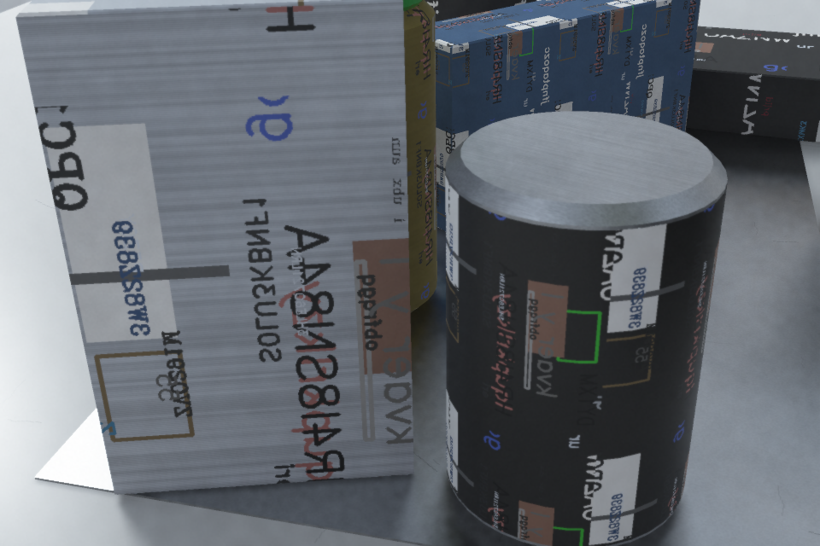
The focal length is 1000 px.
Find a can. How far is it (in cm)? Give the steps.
Position in the image: (576, 322)
Endpoints: (446, 328), (706, 328)
Size in the image = 706 - 446 = 260 px
Real size: about 7.0 cm
Distance = focal length * real size / size in the image = 1000 * 7.0 / 260 = 26.9 cm
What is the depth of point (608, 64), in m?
0.488
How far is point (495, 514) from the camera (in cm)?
28.9
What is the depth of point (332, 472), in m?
0.317
